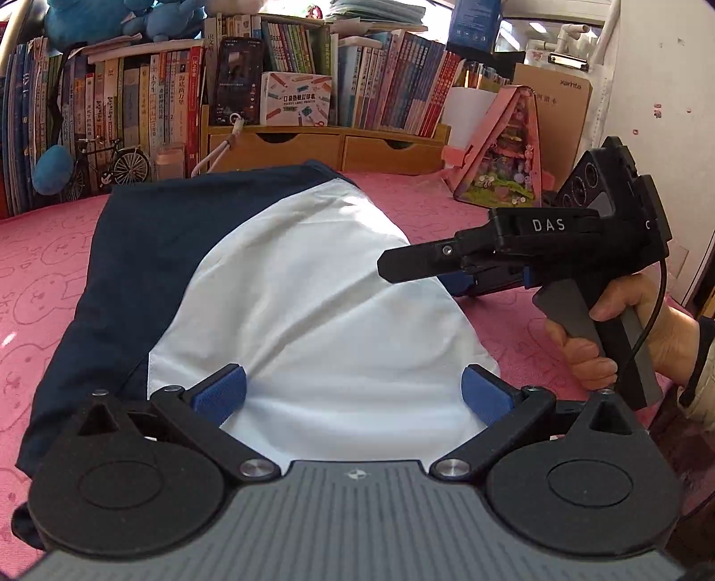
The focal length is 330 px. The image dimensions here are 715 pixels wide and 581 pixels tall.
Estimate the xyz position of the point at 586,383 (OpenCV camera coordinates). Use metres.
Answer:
(0.157, 0.064, 0.183)

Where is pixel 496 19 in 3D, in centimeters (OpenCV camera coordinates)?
(30.6, -59.0, 50.0)

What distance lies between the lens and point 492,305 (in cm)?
28.0

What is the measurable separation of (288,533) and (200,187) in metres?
0.236

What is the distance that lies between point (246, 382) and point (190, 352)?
0.111 feet

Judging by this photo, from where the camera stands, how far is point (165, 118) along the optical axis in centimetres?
42.7

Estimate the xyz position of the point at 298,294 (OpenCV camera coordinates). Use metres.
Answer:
(-0.032, 0.002, 0.183)

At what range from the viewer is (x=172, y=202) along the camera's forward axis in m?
0.204

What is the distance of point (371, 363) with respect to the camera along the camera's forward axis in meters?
0.154

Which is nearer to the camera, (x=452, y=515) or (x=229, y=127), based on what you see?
(x=452, y=515)

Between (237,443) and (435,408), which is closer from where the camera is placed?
(237,443)

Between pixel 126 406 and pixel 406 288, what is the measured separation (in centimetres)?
15.6

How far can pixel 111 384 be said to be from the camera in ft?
0.393

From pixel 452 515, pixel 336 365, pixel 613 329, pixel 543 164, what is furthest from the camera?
pixel 543 164

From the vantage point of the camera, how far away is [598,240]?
0.147 metres

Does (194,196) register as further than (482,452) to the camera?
Yes

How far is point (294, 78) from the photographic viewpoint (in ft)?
1.503

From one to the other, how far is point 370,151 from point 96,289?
53.7 cm

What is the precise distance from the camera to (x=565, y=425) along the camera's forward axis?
0.258 feet

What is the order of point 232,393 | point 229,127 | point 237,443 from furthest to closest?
1. point 229,127
2. point 232,393
3. point 237,443

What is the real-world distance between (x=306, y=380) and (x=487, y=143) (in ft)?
1.703

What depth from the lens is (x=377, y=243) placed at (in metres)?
0.222

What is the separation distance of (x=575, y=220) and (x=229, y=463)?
17.9 centimetres
